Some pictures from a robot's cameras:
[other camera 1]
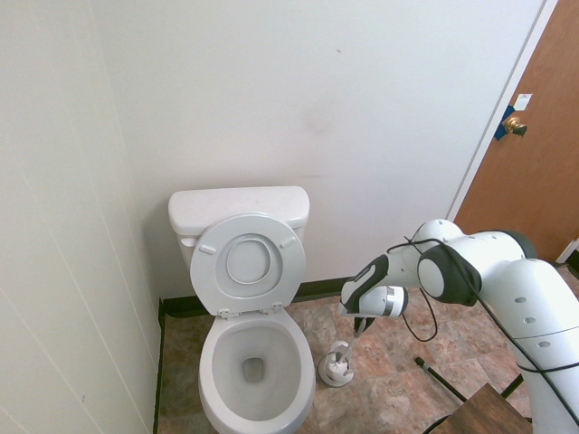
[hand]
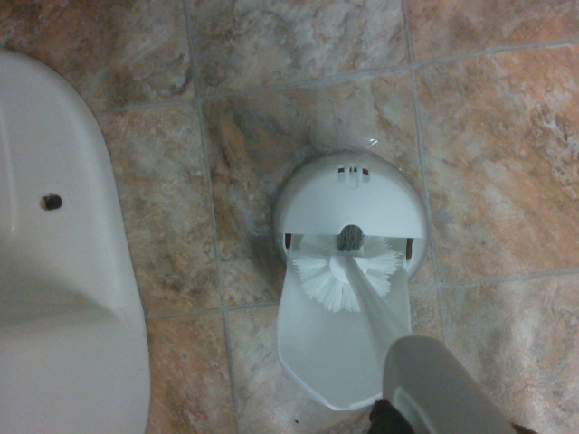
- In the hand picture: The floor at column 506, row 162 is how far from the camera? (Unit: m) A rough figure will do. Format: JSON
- {"value_m": 0.47}
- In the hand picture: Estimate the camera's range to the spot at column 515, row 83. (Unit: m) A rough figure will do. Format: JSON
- {"value_m": 0.47}
